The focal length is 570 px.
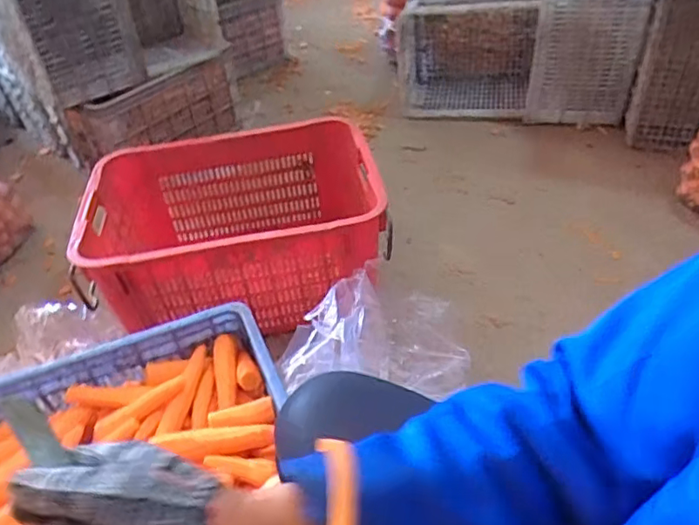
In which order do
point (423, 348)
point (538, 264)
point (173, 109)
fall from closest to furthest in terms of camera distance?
point (423, 348)
point (538, 264)
point (173, 109)

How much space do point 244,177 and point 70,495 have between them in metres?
1.278

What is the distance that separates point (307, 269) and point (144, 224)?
0.551m

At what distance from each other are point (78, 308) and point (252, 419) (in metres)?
0.618

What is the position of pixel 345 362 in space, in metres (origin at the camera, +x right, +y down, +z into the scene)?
(-0.006, 0.142, 0.808)

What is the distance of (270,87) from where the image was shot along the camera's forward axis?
2809 mm

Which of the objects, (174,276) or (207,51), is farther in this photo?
(207,51)

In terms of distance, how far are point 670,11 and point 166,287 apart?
115.9cm

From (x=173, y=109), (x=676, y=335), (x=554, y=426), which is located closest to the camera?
(x=676, y=335)

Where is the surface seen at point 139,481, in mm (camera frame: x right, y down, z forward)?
(-115, 120, 312)

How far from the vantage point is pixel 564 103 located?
181.1 centimetres

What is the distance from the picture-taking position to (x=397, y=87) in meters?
2.428

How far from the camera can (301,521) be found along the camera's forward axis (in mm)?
312

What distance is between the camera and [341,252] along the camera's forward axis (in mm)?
1124

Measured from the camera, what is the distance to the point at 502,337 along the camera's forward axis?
4.166 ft

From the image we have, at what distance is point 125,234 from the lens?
138.9 centimetres

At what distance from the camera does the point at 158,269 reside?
107.9cm

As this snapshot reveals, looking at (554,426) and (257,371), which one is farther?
(257,371)

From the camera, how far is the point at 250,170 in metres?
1.520

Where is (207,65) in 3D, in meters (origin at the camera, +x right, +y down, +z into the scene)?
(-0.527, -0.731, 2.116)

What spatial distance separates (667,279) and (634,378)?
0.065m

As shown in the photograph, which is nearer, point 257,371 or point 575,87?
point 257,371

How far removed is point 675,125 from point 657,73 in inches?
12.51
